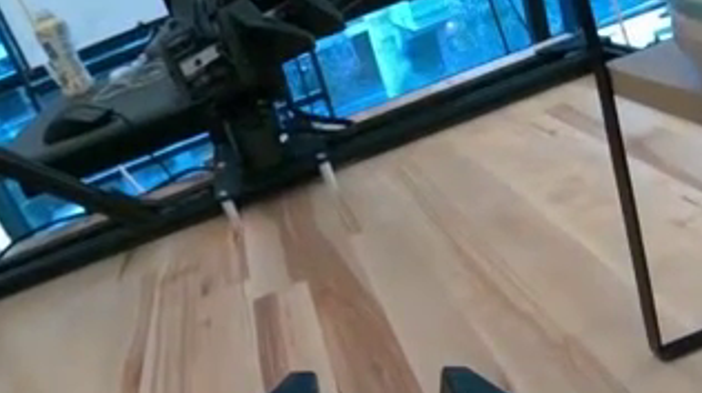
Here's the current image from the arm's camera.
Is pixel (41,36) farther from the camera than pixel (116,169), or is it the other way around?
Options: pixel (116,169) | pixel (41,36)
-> pixel (41,36)
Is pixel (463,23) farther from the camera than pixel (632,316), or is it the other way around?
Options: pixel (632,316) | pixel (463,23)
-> pixel (463,23)
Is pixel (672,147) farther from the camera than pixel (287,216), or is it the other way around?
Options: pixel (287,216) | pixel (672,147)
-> pixel (287,216)
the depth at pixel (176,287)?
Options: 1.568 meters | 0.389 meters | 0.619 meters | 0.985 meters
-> 0.619 meters
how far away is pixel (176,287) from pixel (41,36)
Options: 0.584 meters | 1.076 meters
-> 1.076 meters
